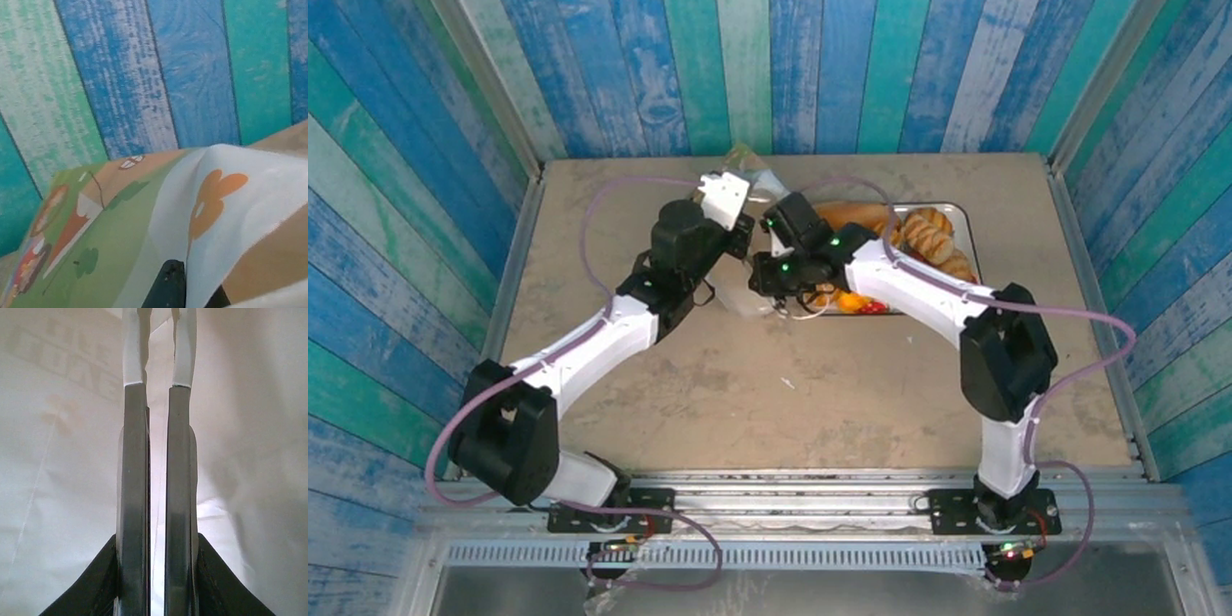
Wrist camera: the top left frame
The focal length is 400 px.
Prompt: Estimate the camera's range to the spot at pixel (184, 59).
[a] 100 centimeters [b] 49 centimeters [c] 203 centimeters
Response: b

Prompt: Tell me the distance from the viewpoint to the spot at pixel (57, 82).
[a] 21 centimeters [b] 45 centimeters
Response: b

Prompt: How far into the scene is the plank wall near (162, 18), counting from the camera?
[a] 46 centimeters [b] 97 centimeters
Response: a

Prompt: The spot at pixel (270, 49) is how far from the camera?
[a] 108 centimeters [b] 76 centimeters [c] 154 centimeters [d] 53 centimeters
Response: d

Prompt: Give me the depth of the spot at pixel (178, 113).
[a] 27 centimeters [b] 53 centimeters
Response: b

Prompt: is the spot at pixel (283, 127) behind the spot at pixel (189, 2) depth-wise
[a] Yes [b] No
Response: a

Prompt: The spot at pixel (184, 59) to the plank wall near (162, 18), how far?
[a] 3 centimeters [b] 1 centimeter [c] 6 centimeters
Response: c

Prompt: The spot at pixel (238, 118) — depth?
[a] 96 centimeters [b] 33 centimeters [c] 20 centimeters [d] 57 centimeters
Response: d

